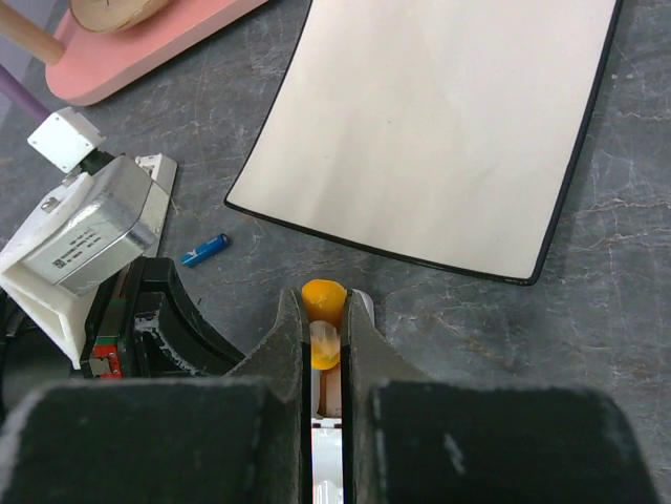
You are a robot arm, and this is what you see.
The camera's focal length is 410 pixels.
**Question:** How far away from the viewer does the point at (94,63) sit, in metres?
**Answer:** 0.431 metres

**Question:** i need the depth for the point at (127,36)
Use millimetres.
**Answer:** 416 millimetres

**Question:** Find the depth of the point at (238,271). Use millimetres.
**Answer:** 307 millimetres

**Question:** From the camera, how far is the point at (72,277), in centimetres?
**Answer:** 14.0 centimetres

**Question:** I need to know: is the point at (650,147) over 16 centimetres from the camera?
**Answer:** yep

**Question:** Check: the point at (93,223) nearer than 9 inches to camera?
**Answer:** yep

